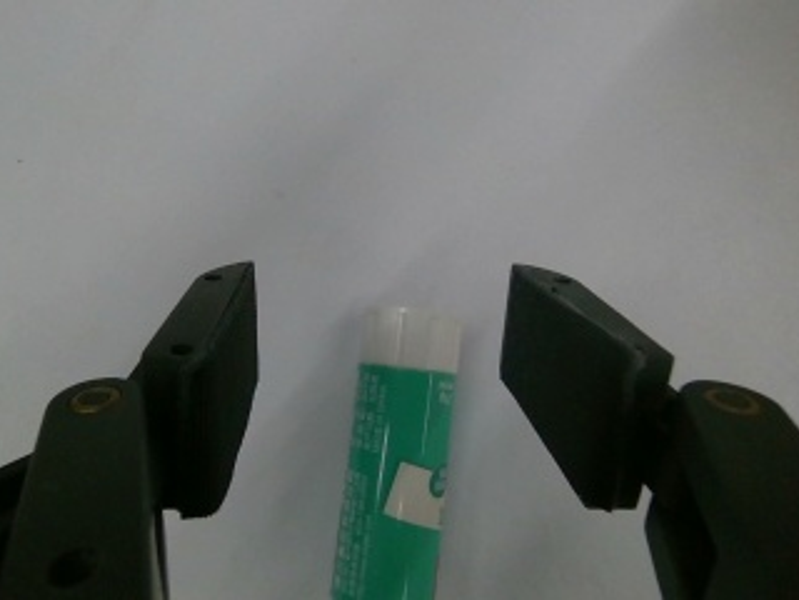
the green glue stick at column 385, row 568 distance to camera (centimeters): 12
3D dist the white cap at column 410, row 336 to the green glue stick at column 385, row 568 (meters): 0.05
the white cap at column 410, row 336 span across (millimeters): 14
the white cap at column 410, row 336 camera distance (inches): 5
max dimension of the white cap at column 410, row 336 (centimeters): 2
